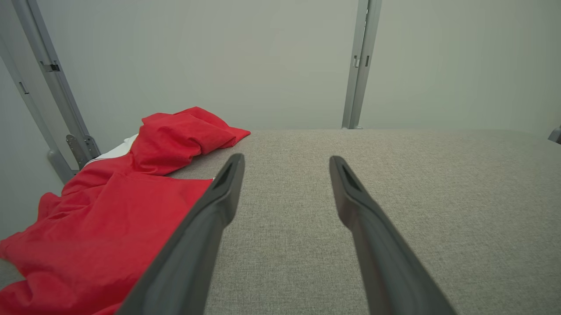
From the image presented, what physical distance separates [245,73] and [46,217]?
1.762ft

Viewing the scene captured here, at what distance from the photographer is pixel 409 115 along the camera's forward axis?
31.23 inches

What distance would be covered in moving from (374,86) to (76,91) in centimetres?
96.4

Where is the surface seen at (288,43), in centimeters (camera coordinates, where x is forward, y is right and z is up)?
(61.0, 2.4, 31.2)

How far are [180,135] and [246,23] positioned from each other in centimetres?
41.4

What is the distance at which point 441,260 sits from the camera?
0.207 meters

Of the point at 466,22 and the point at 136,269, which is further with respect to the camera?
the point at 466,22

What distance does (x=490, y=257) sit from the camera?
20.8cm

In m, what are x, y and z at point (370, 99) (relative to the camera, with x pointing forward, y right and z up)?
(0.759, 0.323, 0.186)

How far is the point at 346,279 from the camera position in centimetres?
19.5

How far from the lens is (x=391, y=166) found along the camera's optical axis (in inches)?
13.47

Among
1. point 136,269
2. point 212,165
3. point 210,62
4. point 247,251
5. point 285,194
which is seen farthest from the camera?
point 210,62

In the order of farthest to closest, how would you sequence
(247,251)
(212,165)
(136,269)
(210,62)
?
(210,62)
(212,165)
(247,251)
(136,269)

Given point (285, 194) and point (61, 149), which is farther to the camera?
point (61, 149)

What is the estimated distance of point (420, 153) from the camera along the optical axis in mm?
377

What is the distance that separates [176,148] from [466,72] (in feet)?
3.070

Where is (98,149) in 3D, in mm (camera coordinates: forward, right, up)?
(733, -641, 7)

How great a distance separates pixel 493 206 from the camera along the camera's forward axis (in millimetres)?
264

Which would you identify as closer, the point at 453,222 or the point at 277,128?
the point at 453,222

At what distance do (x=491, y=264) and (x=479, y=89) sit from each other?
0.818 meters

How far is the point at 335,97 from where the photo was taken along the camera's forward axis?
2.367ft

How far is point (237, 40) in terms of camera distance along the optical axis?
1.931 feet

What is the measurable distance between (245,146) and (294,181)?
0.456 feet
